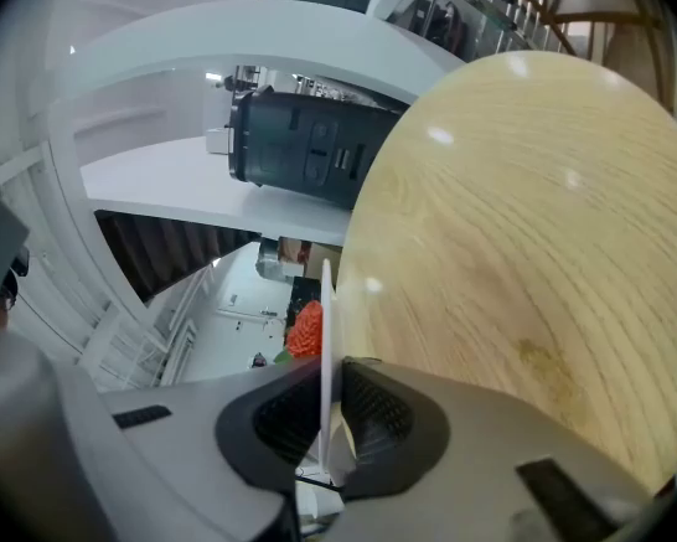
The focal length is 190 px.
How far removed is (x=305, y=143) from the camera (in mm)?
830

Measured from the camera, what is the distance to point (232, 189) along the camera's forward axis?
1.178 m

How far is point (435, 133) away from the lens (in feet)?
0.589

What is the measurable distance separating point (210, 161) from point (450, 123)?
7.234 feet

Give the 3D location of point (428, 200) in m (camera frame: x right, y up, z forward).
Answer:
(0.102, 0.079, 0.191)

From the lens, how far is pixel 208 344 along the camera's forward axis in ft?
9.436

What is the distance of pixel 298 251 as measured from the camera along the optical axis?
5.617 feet

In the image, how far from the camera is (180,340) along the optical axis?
2392mm

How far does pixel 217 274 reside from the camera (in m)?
3.869

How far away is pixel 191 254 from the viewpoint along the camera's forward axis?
7.250 feet

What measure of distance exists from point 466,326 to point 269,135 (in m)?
1.092

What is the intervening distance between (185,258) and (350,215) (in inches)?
90.63

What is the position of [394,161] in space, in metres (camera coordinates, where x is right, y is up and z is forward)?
(0.098, 0.187, 0.283)

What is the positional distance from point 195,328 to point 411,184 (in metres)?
3.983

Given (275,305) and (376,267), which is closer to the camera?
(376,267)

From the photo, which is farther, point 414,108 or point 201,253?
point 201,253

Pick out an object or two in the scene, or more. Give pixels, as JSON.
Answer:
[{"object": "strawberries", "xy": [304, 329]}, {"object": "plate", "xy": [325, 309]}]

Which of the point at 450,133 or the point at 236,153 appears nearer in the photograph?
the point at 450,133
